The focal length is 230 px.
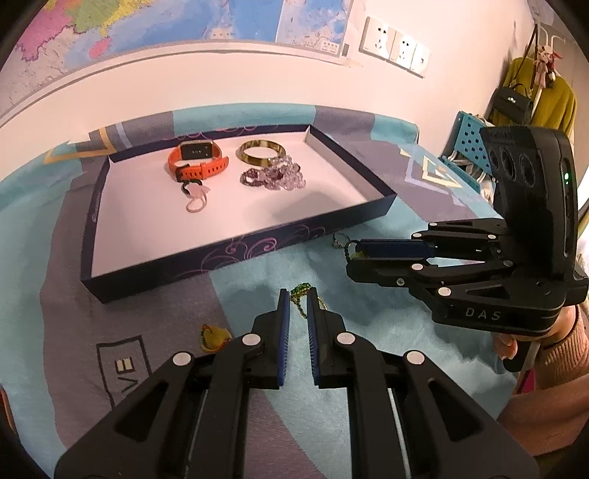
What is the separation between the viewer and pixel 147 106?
0.797 ft

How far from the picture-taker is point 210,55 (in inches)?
9.32

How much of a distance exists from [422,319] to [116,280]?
23.5cm

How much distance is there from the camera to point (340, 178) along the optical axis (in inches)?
11.12

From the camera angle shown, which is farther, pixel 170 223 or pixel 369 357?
pixel 170 223

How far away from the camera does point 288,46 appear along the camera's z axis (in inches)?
10.88

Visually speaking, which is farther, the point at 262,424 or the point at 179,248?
the point at 179,248

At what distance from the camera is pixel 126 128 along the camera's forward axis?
0.762 ft

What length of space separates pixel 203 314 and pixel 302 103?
15.31 inches

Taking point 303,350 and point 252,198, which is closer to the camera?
point 303,350

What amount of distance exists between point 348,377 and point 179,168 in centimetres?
23.2

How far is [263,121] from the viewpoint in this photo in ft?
1.12

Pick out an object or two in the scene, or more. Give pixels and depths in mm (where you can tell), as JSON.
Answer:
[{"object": "green pendant", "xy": [303, 293]}, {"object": "blanket", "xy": [129, 313], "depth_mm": 121}, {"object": "yellow pendant", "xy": [214, 337], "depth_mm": 121}]

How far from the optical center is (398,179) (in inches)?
12.44

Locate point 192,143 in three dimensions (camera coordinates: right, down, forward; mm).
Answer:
(-125, -114, 238)

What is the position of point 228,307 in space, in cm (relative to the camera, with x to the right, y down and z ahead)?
(-4.6, 4.8, 14.5)

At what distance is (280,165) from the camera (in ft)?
0.80

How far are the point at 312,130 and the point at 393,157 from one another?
163 mm
